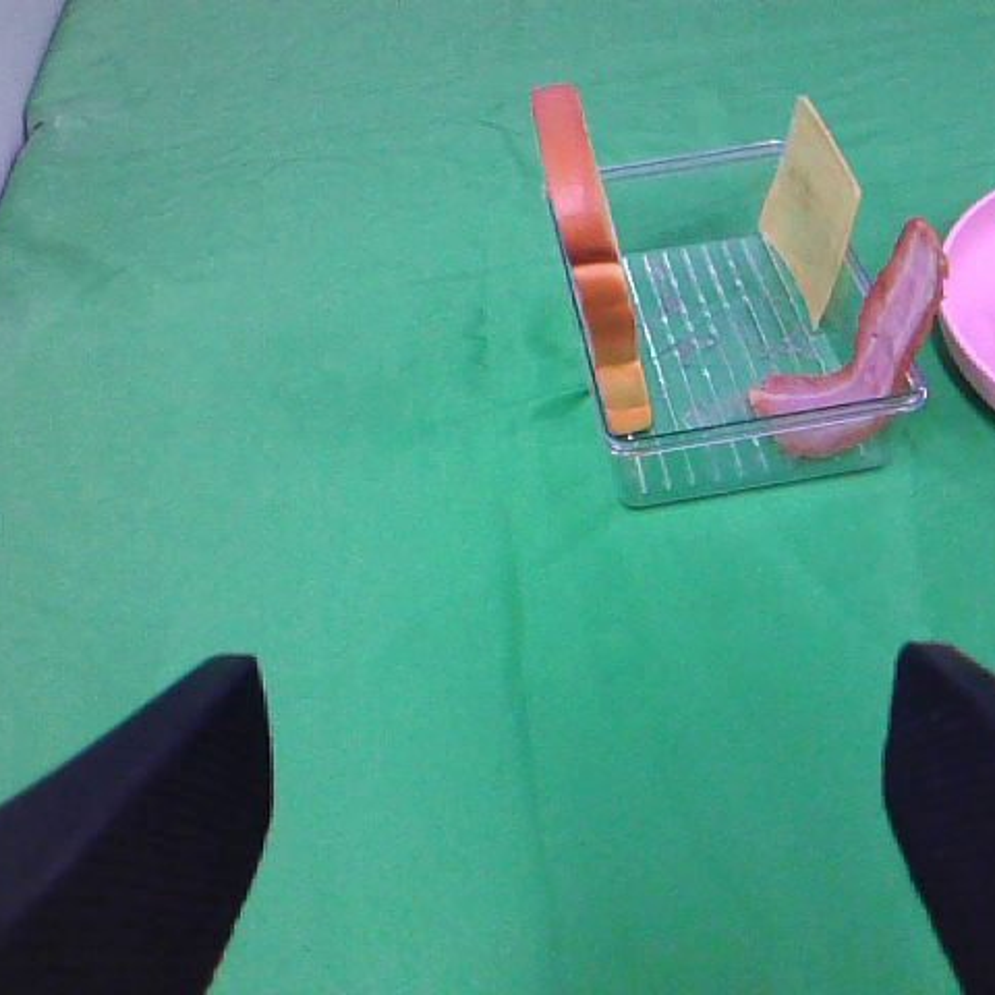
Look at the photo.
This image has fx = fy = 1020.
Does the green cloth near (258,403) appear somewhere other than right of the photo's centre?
Yes.
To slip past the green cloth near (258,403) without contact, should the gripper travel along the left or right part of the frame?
Right.
